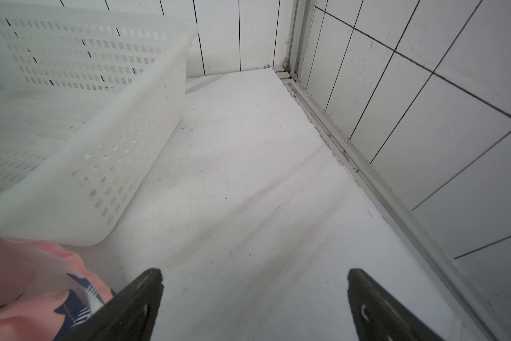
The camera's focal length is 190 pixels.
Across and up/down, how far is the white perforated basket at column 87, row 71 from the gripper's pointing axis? left 26.3 cm, then up 8.2 cm
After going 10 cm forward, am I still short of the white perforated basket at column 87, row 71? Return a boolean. true
